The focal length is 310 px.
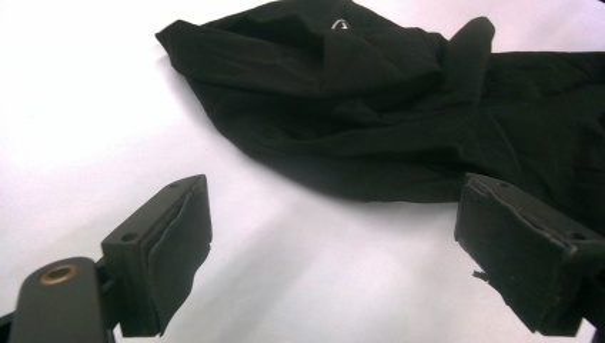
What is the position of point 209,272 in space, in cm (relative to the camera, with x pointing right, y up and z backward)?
(-4.1, -4.4, -13.6)

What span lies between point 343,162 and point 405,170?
34 mm

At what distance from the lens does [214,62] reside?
18.3 cm

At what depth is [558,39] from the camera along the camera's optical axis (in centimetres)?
31.1

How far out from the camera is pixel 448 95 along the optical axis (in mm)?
190

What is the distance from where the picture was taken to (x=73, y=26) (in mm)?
204

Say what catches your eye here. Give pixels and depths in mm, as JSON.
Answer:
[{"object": "garment", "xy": [371, 107], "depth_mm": 180}]

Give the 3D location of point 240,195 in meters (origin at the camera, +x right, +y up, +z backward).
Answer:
(-0.032, -0.012, -0.159)

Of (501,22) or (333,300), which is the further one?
(501,22)

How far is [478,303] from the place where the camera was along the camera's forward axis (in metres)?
0.15

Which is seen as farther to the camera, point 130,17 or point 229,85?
point 130,17

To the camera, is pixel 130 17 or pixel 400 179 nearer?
pixel 400 179

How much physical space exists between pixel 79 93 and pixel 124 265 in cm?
16.0

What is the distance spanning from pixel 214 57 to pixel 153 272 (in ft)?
0.49

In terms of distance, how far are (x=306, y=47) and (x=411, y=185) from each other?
0.11 meters

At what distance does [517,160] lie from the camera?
184mm

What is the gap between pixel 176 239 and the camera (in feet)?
0.25

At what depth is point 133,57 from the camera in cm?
19.9
